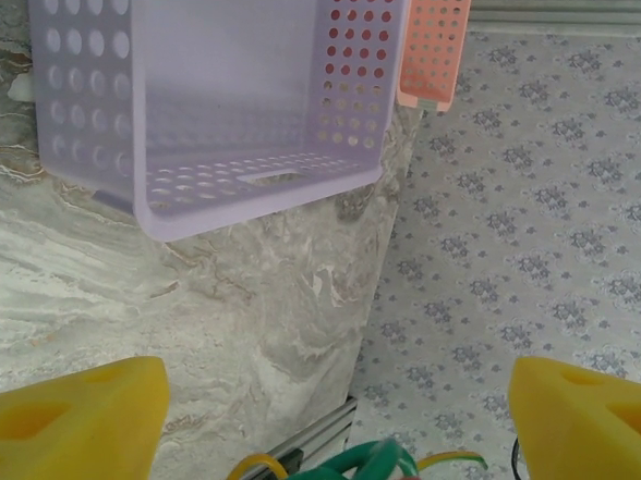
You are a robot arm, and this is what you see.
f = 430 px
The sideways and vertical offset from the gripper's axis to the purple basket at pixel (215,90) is 8.3 cm to the left and 2.6 cm up.
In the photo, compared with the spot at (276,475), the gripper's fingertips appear higher.
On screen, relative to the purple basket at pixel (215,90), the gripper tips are lower.
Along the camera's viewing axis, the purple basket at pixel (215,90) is 29.1 cm out.
